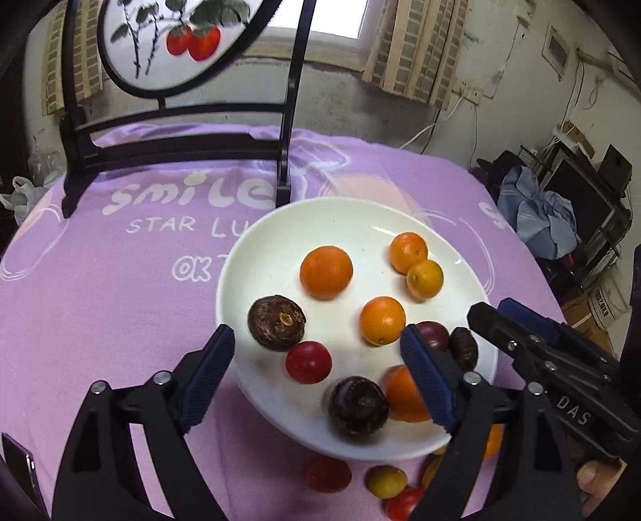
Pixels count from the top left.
Depth comparison between the spot at column 406, row 246 and the spot at column 494, row 237: which is farther? Use a full sentence.
Of the spot at column 406, row 246 and the spot at column 494, row 237, the more remote from the camera is the spot at column 494, row 237.
Depth comparison between the spot at column 228, row 176 and the spot at column 408, row 345: which is farther? Use a full sentence.
Of the spot at column 228, row 176 and the spot at column 408, row 345, the more remote from the camera is the spot at column 228, row 176.
Depth comparison between the spot at column 319, row 407 and the spot at column 146, row 192: which is farther? Use a full sentence.
Of the spot at column 319, row 407 and the spot at column 146, row 192, the more remote from the camera is the spot at column 146, row 192.
Distance of the spot at column 166, row 251 from the lens? Use a full sentence.
The camera sees the spot at column 166, row 251 at a depth of 21.3 cm.
Next, the distance between the spot at column 406, row 246 and the spot at column 319, row 407. Use a full sentence.
Measured in 3D, the distance from the spot at column 406, row 246 to the spot at column 319, row 407 is 16.7 cm.
